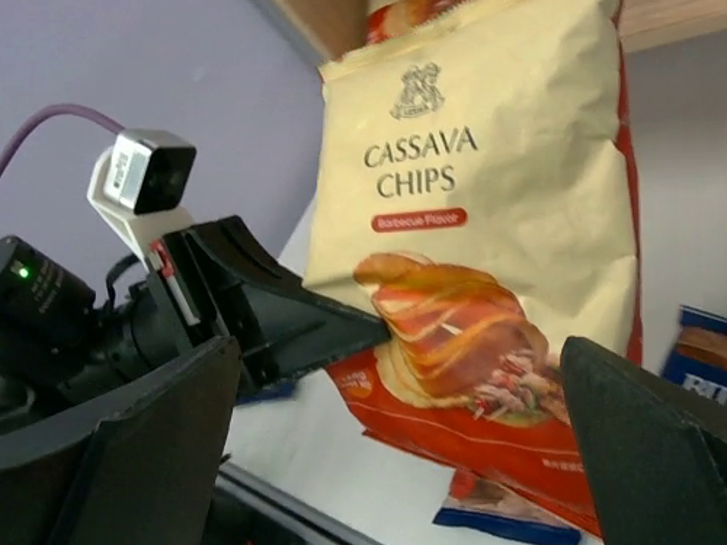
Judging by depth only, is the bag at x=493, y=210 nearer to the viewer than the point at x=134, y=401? No.
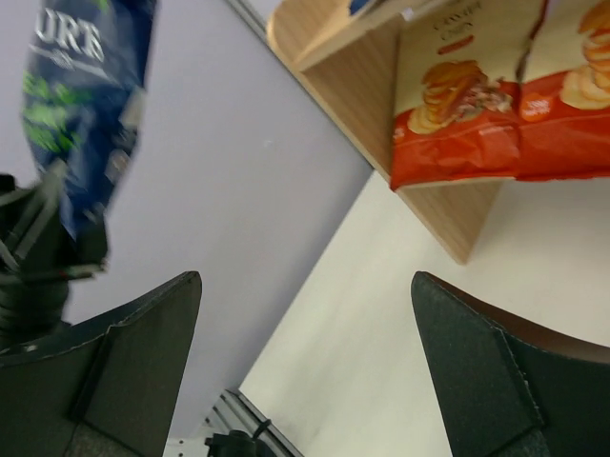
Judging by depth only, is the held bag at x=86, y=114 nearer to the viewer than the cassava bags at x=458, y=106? Yes.
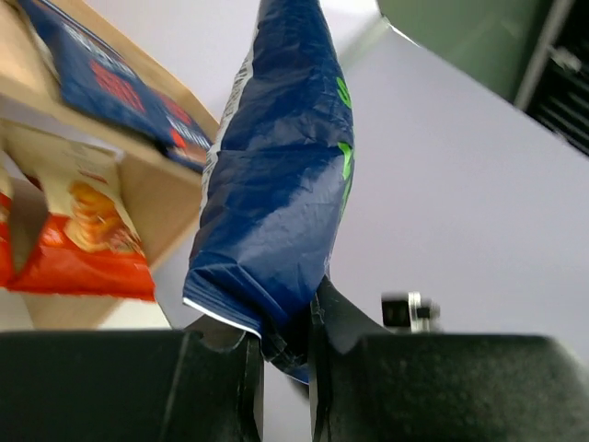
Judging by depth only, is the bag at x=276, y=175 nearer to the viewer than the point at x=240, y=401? No.
